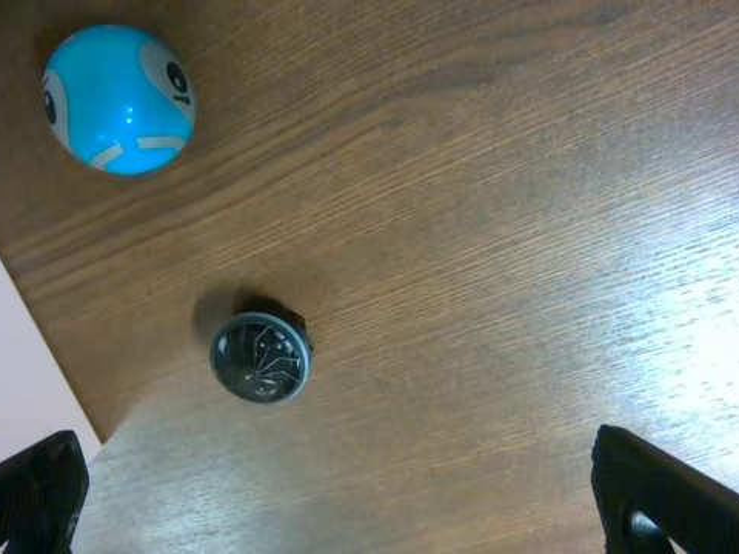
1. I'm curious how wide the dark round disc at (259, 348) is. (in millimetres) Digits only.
52
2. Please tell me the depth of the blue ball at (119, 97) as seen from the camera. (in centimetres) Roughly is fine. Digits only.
19
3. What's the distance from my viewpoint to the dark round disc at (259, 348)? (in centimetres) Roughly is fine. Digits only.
25
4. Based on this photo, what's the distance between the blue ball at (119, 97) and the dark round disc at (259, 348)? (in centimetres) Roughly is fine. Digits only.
13
